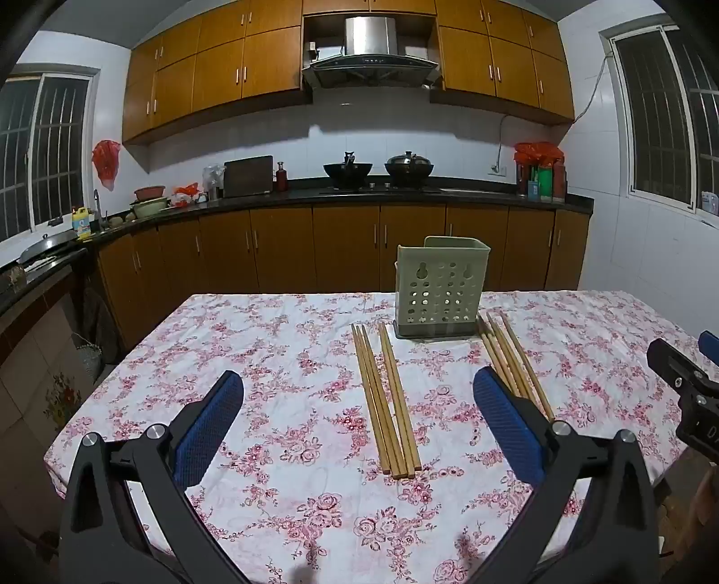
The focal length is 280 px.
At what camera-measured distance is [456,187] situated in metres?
1.955

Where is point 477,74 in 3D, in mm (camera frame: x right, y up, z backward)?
(788, 1446, -1297)

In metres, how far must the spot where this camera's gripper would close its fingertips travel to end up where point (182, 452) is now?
0.089

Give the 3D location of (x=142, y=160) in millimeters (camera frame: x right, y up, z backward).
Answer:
(-1996, 1216, -1758)

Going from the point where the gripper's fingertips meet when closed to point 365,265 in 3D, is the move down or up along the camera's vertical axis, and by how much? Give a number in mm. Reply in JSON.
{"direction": "up", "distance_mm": 191}

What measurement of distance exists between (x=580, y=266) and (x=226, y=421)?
2291mm

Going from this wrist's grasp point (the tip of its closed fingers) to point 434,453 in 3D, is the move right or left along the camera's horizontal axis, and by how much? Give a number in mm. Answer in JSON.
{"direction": "right", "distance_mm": 73}

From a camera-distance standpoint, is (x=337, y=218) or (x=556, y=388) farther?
(x=337, y=218)

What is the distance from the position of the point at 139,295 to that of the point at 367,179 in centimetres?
178.5

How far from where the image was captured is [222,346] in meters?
0.395

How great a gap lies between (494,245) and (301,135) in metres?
1.584

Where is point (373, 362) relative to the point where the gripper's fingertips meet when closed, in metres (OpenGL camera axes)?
(0.020, -0.059, -0.232)

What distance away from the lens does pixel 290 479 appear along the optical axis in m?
0.202

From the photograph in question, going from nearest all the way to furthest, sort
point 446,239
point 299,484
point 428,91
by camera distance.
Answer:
point 299,484 → point 446,239 → point 428,91

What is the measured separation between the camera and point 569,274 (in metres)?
1.615

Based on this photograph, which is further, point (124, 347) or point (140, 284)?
point (140, 284)

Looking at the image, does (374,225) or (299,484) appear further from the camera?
(374,225)

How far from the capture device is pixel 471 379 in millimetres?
322

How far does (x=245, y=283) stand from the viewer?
1.686m

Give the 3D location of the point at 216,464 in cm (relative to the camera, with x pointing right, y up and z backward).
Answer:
(-13.8, -16.7, -20.5)

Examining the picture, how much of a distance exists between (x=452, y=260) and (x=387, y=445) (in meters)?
0.253

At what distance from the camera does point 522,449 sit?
6.5 centimetres

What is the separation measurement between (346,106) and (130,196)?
1.982 m

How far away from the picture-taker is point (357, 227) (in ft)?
5.060

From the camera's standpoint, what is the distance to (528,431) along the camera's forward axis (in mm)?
66

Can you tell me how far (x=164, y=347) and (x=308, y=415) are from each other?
0.962 feet

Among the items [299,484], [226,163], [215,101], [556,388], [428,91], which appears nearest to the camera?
[299,484]
